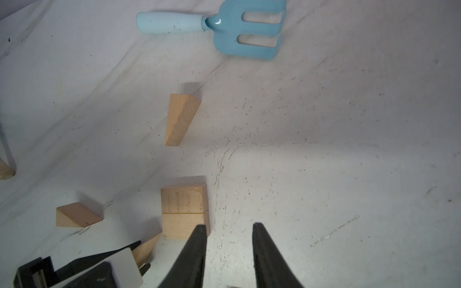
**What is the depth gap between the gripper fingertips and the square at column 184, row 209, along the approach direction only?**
8.4 centimetres.

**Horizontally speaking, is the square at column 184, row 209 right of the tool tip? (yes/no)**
No.

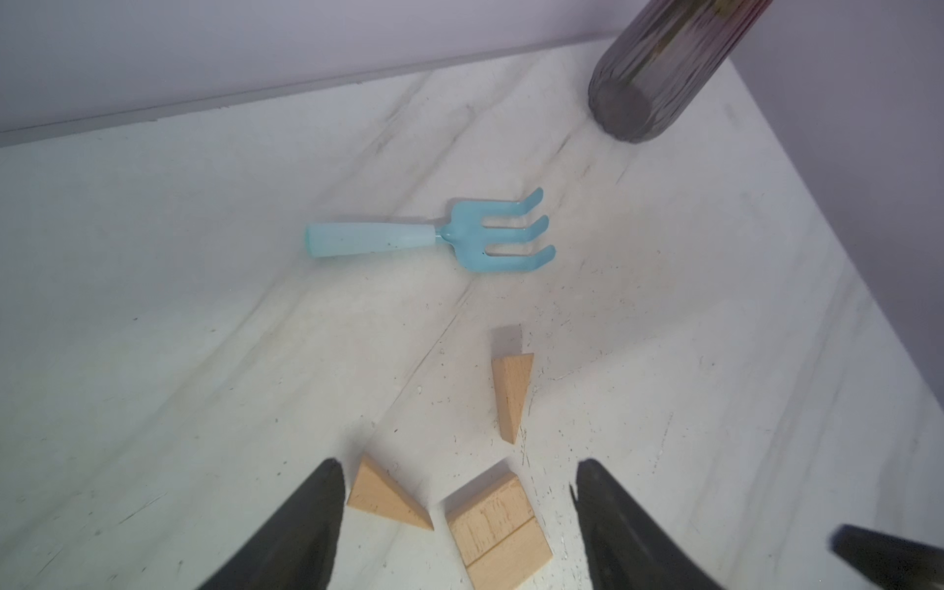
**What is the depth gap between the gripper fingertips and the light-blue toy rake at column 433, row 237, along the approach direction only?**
20.7 centimetres.

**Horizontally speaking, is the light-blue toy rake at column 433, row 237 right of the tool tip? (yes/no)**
No.

